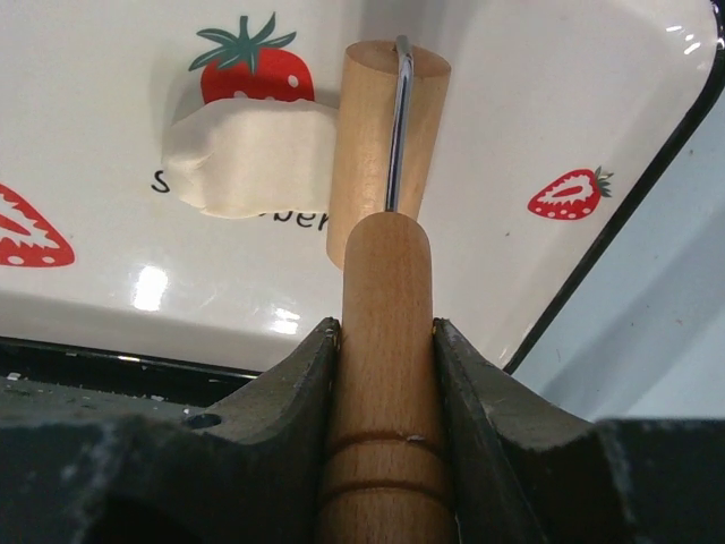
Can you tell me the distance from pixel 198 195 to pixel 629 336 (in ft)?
0.989

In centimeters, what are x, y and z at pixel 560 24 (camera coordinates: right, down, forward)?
(8.6, -10.7, 20.5)

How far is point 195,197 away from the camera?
21.7cm

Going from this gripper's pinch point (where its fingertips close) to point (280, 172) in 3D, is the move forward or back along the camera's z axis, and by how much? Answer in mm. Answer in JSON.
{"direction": "forward", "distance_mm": 75}

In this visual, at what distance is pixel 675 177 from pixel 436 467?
0.807 ft

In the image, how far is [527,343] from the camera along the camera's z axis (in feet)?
1.016

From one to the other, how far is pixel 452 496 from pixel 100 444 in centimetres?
8.5

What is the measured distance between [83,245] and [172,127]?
0.081 metres

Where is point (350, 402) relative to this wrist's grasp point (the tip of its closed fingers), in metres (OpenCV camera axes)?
(-0.010, 0.012, -0.038)

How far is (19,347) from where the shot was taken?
0.903 ft

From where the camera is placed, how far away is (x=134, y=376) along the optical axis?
29.9 centimetres

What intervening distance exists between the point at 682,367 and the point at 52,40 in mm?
444

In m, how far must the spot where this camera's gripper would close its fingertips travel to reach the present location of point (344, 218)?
0.067

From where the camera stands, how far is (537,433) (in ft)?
0.215

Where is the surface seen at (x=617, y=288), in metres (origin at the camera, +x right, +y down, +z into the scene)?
(0.167, 0.011, 0.309)

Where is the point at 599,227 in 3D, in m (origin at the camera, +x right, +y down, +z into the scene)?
(0.134, -0.025, 0.267)

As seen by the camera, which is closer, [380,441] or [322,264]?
[380,441]

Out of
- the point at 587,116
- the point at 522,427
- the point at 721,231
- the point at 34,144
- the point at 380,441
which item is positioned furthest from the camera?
the point at 721,231

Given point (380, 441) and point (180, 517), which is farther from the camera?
point (380, 441)

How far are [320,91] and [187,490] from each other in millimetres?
190

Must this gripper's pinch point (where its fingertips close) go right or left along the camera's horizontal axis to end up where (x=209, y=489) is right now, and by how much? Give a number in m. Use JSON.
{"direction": "left", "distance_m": 0.023}

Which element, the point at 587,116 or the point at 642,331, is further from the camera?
the point at 642,331

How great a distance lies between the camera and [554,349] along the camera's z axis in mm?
337

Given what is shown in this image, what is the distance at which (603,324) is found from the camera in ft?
1.075

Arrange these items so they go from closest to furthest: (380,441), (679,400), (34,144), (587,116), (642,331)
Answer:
(380,441) < (34,144) < (587,116) < (642,331) < (679,400)

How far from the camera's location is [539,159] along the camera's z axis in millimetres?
244

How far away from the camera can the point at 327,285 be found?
27.5cm
